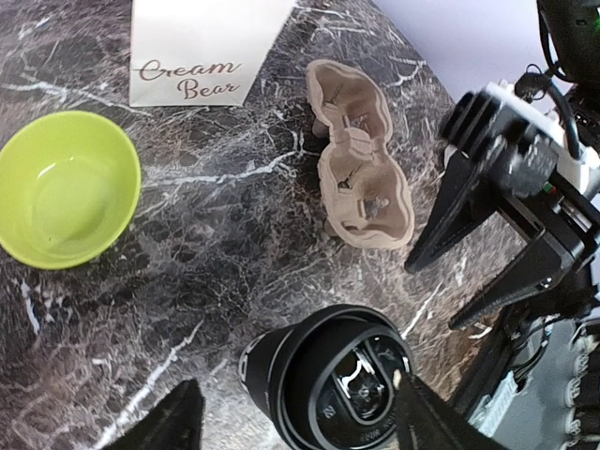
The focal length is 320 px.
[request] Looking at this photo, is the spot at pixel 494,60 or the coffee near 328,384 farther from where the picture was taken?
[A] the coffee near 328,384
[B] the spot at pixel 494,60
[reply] B
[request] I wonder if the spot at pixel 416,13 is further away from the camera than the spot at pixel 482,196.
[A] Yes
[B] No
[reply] A
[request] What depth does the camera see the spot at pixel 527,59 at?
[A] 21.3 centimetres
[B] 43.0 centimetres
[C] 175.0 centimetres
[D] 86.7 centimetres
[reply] B
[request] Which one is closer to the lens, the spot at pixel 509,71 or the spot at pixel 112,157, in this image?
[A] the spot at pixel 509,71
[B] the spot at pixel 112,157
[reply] B
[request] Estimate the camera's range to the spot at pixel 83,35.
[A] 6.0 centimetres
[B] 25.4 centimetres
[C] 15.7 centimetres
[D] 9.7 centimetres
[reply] B
